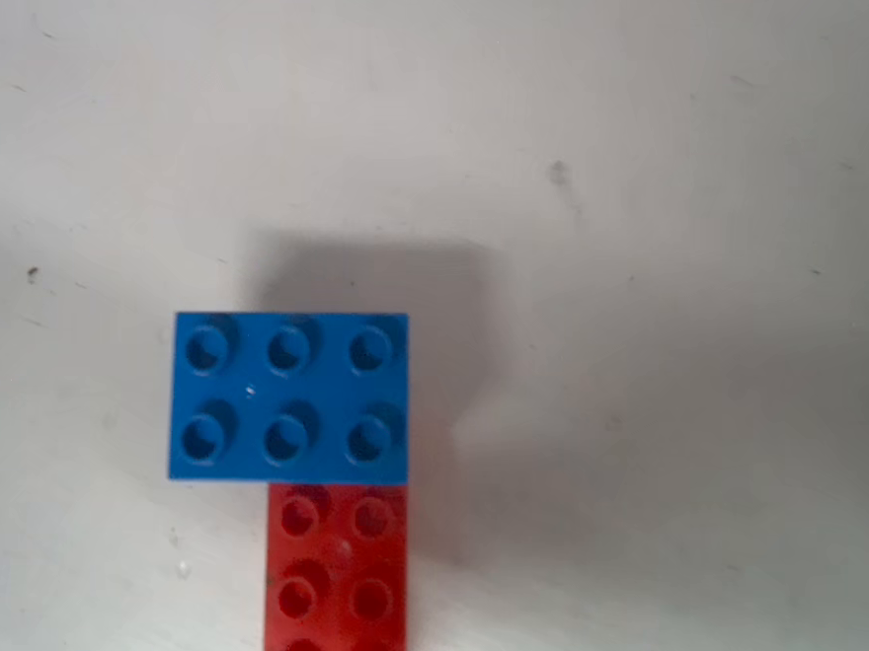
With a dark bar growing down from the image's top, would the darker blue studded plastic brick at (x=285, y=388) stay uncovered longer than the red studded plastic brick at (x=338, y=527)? no
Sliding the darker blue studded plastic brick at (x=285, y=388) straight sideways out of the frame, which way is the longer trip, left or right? right
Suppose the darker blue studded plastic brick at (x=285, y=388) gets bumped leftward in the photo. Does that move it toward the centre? no
